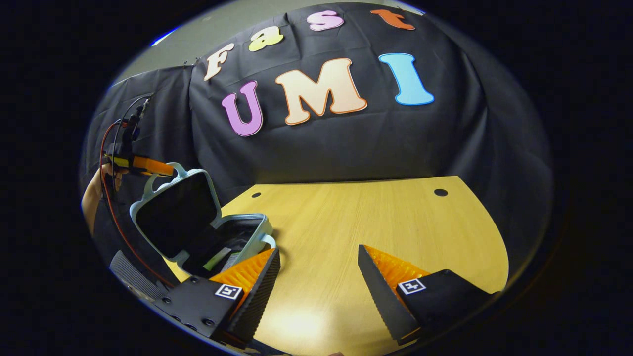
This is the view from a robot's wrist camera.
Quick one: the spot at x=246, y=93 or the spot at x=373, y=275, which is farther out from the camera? The spot at x=246, y=93 is further.
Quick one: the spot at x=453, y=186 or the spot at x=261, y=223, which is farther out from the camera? The spot at x=453, y=186 is further.
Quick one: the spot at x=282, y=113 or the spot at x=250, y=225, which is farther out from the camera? The spot at x=282, y=113 is further.
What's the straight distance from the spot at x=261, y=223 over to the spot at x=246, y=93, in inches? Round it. Close to 29 in.
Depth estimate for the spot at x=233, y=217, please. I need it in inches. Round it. Approximately 20 in.
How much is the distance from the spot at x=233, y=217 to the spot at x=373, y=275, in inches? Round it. I'd say 22 in.
